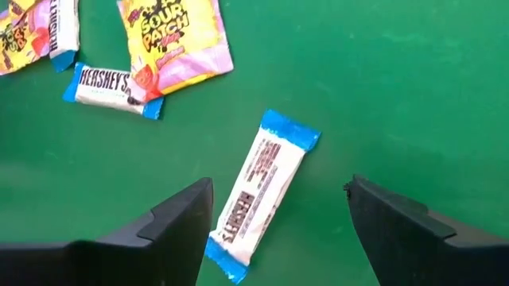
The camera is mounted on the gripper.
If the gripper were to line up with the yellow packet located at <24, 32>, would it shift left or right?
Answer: That's left.
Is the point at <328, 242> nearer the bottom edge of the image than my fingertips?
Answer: Yes.
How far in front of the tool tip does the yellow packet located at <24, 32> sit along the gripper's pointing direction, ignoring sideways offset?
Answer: 16.1 centimetres more.
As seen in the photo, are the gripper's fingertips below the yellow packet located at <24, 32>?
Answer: Yes.
